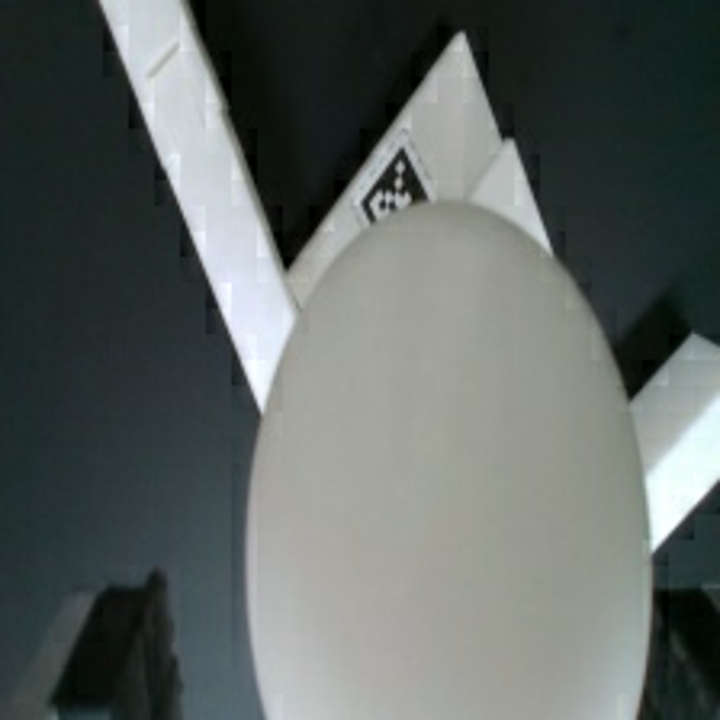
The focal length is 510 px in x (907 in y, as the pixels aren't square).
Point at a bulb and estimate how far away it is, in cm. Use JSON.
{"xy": [419, 483], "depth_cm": 7.6}
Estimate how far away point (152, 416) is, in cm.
20.0
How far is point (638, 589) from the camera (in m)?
0.076
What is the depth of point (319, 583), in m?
0.075
